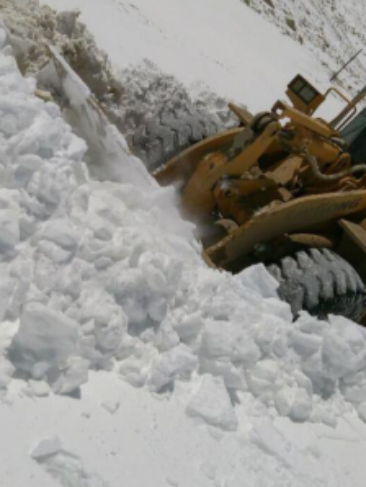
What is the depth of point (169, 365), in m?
3.584
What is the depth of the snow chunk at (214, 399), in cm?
356.1
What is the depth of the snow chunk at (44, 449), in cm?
282.8
